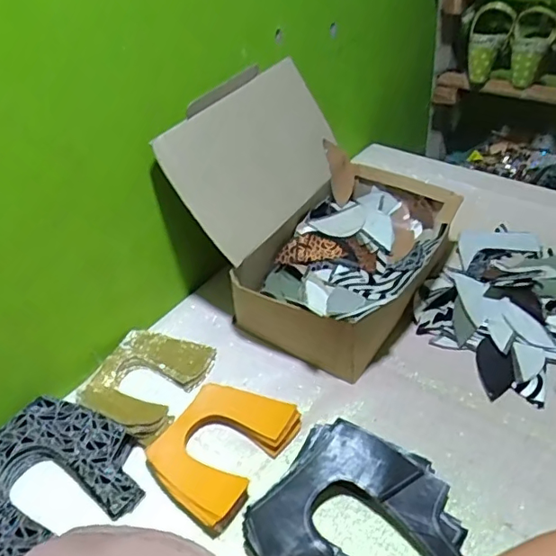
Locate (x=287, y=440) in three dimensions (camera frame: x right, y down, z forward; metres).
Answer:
(0.011, 0.186, 0.613)

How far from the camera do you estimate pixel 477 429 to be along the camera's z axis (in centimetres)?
62.0

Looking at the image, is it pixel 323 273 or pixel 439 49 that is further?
pixel 439 49

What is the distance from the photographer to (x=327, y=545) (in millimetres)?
504

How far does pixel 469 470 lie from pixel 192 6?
740 millimetres

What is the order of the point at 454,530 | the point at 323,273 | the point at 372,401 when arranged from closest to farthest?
the point at 454,530, the point at 372,401, the point at 323,273

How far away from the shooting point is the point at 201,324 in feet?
2.551

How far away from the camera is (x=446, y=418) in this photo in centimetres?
63.2

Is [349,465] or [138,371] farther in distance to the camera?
[138,371]

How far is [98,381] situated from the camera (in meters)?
0.703

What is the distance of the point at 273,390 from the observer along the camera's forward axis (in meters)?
0.681

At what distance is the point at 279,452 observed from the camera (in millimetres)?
608

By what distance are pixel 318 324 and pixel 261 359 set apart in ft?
0.412

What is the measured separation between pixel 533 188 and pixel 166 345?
675 mm

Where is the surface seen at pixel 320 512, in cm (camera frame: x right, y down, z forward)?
(4.4, 24.4, 55.8)

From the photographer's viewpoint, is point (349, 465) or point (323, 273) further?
point (323, 273)

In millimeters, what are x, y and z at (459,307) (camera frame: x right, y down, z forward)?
(242, 39, 716)

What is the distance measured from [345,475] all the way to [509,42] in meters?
0.851

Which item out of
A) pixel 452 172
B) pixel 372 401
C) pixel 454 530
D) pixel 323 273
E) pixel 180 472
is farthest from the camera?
pixel 452 172

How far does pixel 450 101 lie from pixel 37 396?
94.9cm

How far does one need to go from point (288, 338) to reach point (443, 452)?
0.229 metres

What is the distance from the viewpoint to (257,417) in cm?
62.5

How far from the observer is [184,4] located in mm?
815
